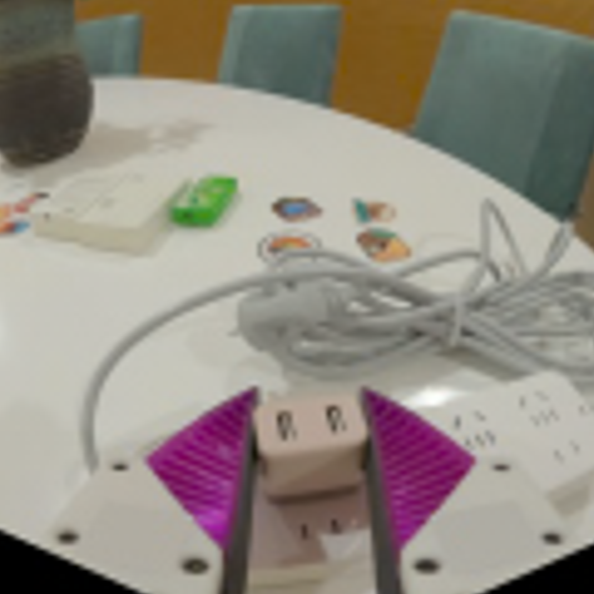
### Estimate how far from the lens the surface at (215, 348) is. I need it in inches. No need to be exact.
12 inches.

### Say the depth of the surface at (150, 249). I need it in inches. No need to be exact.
15 inches.

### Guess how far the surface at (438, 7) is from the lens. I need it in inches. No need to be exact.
74 inches.

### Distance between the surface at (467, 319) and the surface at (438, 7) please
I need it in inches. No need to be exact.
92 inches.

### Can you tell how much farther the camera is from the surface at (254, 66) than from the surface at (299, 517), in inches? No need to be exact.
47 inches.

